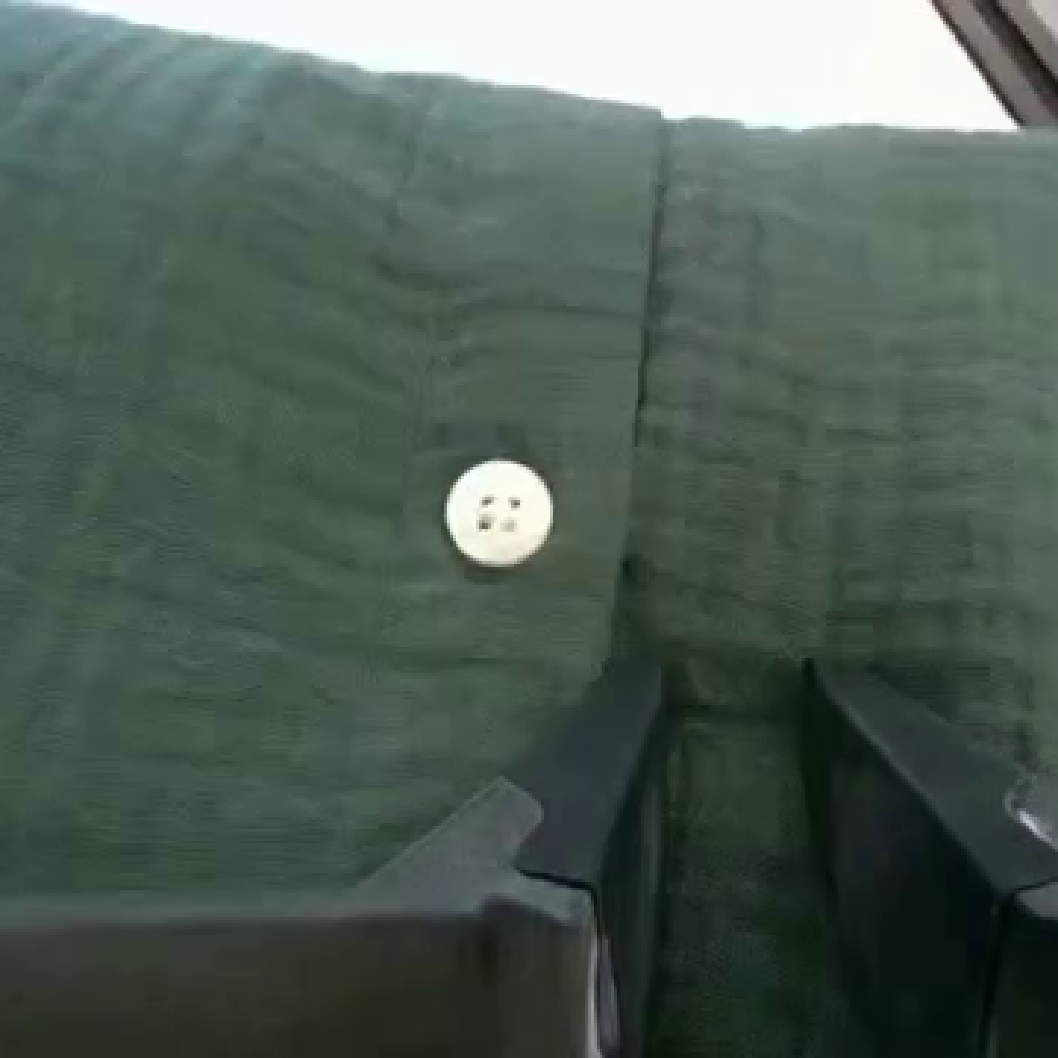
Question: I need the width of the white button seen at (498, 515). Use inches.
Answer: 0.6 inches

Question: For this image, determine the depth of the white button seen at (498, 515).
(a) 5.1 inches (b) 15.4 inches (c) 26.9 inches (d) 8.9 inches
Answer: a

